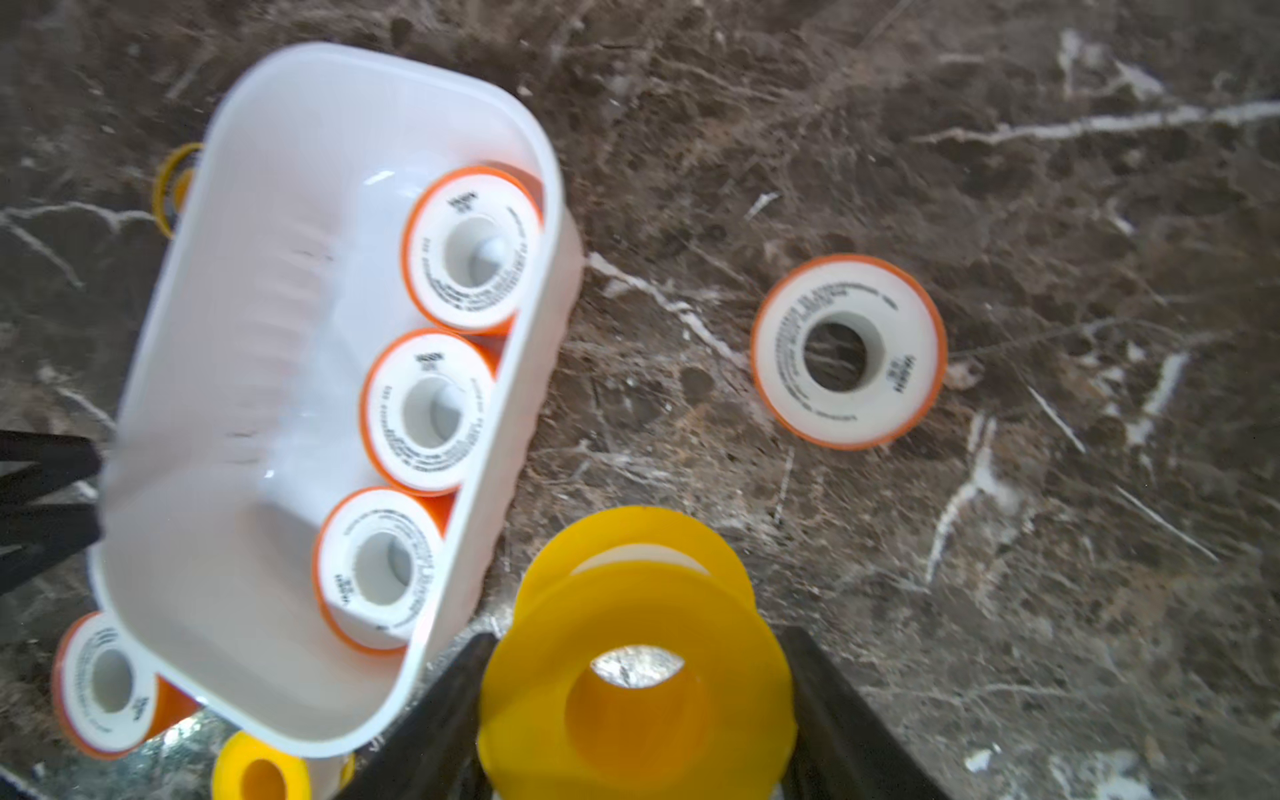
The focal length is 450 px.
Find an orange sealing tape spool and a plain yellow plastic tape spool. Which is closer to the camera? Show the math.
Orange sealing tape spool: at (855, 293), depth ≈ 17.8 cm
Plain yellow plastic tape spool: at (580, 737), depth ≈ 7.8 cm
Depths: 7.8 < 17.8
Answer: plain yellow plastic tape spool
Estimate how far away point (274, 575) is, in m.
0.235
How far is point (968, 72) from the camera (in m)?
0.196
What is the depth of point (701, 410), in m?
0.210
